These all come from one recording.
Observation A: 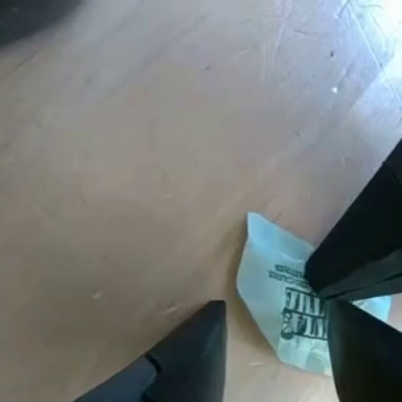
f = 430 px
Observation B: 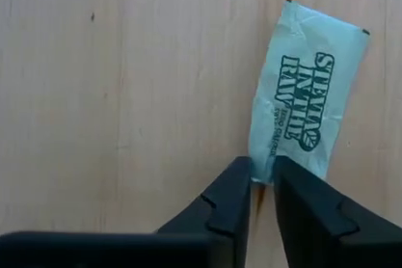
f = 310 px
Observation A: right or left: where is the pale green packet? right
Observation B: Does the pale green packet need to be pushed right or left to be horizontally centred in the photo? left
